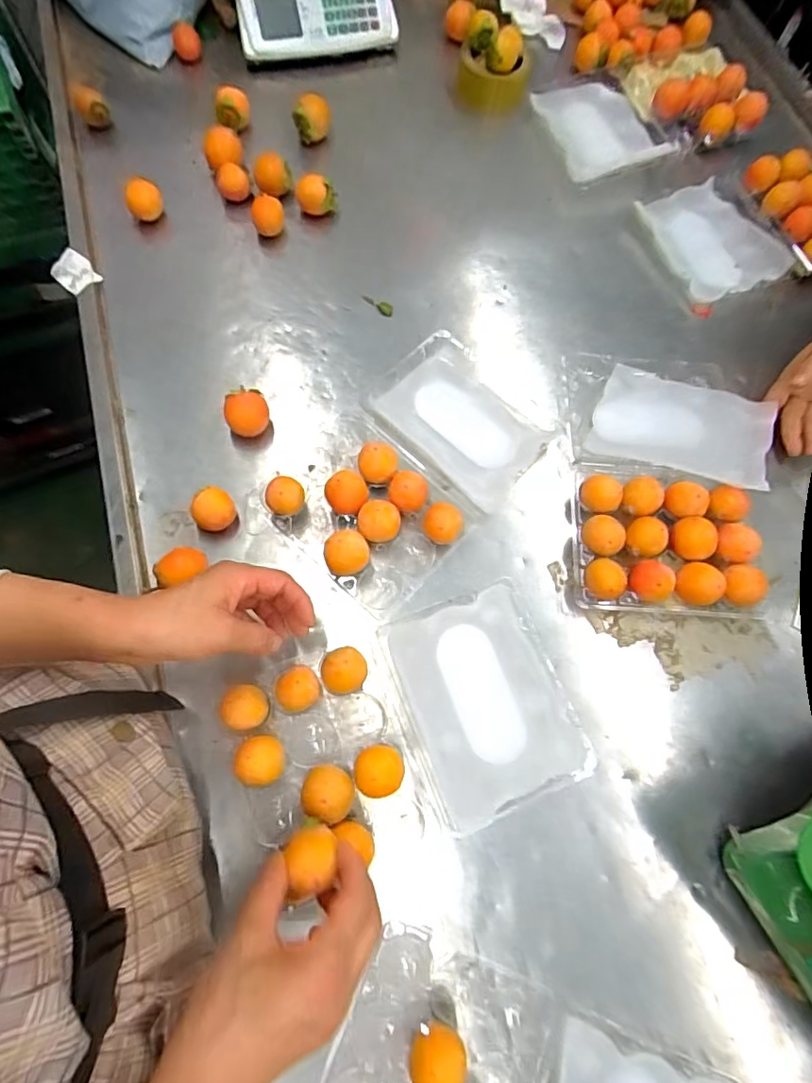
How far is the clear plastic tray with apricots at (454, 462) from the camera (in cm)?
55.6
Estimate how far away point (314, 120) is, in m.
0.689
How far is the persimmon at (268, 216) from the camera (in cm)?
65.8
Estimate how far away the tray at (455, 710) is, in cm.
47.8
